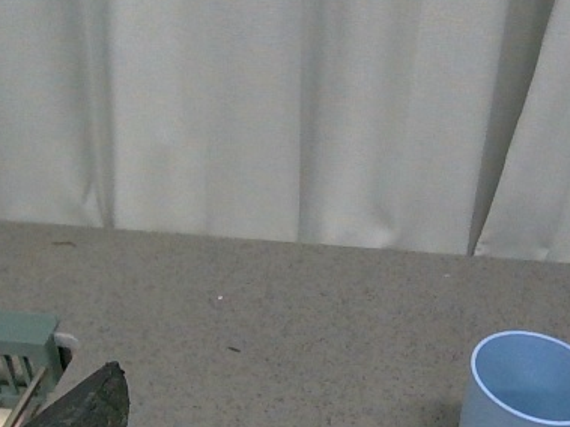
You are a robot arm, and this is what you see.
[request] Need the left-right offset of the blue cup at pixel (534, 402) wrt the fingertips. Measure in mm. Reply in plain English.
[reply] Measured left/right from the fingertips, the blue cup at pixel (534, 402) sits 137 millimetres right.
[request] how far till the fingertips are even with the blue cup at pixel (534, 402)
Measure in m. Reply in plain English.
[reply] Along the gripper's pointing direction, the blue cup at pixel (534, 402) lies ahead of the fingertips by 0.23 metres.
